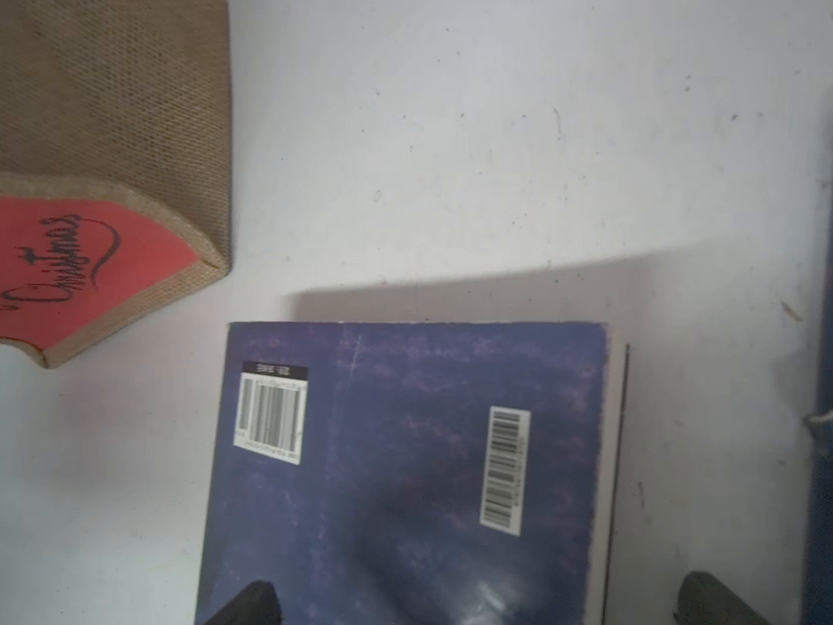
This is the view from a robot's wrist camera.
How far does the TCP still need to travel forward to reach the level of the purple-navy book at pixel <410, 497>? roughly 1.1 centimeters
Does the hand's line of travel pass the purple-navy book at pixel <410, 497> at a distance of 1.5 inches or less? yep
